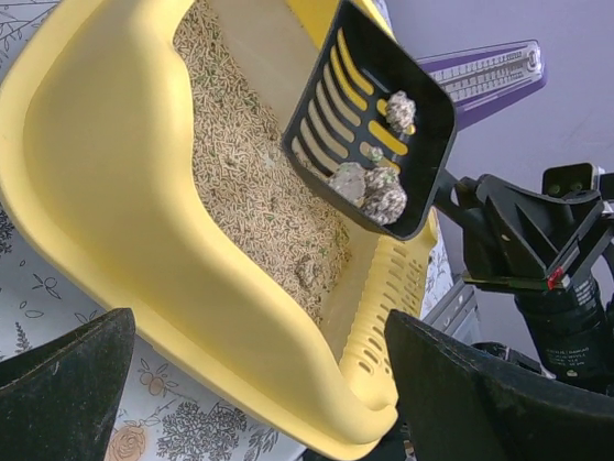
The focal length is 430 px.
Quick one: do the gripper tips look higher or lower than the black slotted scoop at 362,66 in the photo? lower
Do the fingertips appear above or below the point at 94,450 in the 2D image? above
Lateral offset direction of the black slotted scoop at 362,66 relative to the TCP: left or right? right
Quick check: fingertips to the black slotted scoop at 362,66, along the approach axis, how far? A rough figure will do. roughly 7 in
